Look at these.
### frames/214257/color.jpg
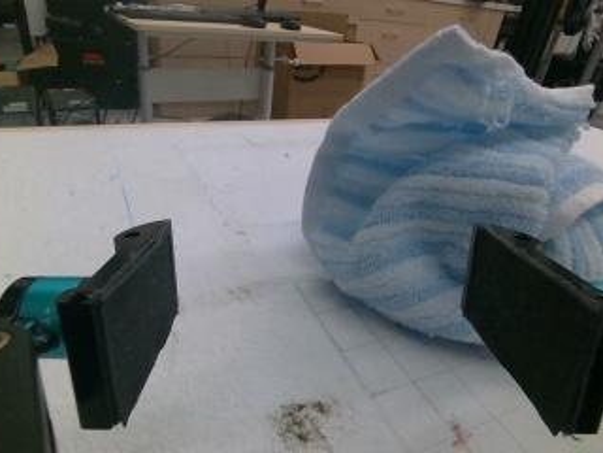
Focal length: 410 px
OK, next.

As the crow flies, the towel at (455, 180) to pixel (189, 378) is 0.127 metres.
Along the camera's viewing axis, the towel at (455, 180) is 0.162 metres out.
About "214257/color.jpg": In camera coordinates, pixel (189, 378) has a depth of 0.153 metres.
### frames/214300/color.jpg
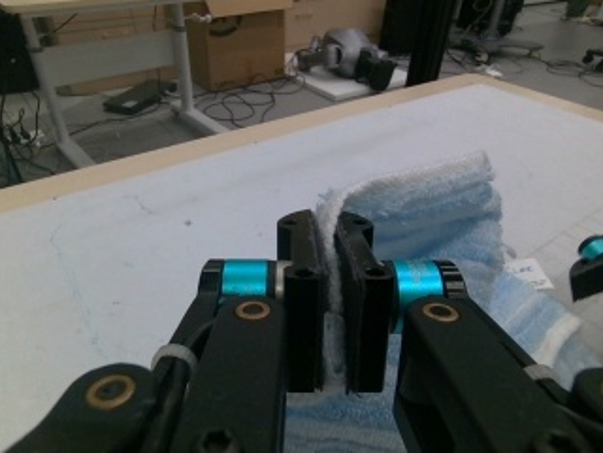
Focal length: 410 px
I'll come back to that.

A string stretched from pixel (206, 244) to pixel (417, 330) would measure 0.246 metres.
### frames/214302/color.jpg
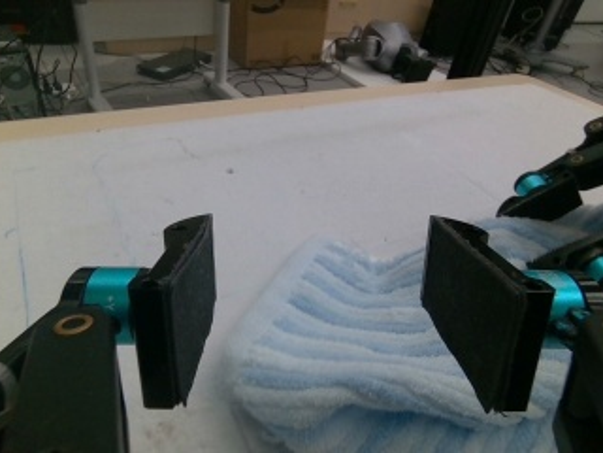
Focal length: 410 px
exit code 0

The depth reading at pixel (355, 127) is 0.409 metres.
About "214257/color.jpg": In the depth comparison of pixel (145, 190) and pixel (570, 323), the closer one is pixel (570, 323).
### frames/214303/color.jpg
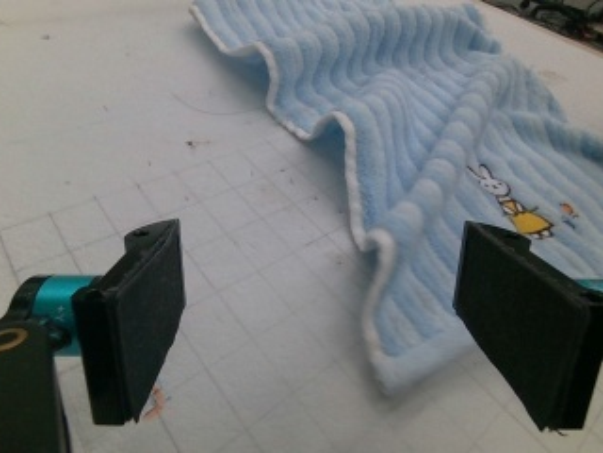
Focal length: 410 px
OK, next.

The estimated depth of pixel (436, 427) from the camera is 0.140 metres.
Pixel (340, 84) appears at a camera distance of 0.286 metres.
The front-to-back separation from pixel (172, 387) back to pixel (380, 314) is 0.036 metres.
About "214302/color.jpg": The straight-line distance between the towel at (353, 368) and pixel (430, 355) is 0.040 metres.
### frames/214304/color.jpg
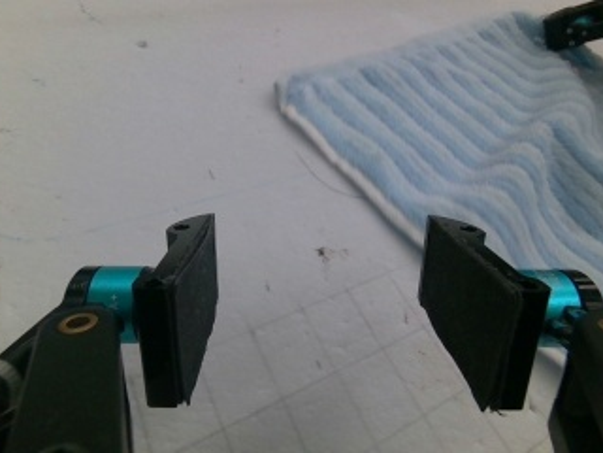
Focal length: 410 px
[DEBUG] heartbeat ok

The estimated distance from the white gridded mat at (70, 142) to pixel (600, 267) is 0.240 metres.
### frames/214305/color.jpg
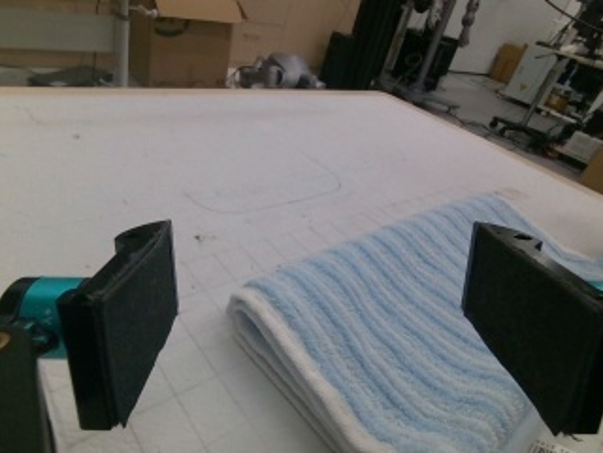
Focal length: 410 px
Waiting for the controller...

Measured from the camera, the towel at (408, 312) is 0.228 metres away.
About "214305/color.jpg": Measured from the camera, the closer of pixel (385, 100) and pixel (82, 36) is pixel (385, 100).
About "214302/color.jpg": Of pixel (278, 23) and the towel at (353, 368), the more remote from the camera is pixel (278, 23).
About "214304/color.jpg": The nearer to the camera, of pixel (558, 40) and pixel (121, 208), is pixel (121, 208).
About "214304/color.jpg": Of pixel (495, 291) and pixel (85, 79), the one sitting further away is pixel (85, 79).
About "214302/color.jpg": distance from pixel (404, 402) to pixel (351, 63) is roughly 2.562 metres
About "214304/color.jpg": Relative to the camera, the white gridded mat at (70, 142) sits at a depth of 0.167 metres.
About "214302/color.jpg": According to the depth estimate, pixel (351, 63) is 2.480 metres from the camera.
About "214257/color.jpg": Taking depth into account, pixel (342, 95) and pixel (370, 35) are 0.554 metres apart.
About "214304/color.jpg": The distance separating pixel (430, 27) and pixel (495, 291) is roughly 0.283 metres.
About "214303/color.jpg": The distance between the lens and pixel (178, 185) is 0.196 metres.
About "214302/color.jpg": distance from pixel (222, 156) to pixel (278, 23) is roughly 2.148 metres
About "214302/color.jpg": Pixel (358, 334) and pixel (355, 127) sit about 0.263 metres from each other.
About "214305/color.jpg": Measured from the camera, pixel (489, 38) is 4.245 metres away.
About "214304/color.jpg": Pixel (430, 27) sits 0.305 metres from the camera.
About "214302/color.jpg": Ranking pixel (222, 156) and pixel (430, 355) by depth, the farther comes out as pixel (222, 156).
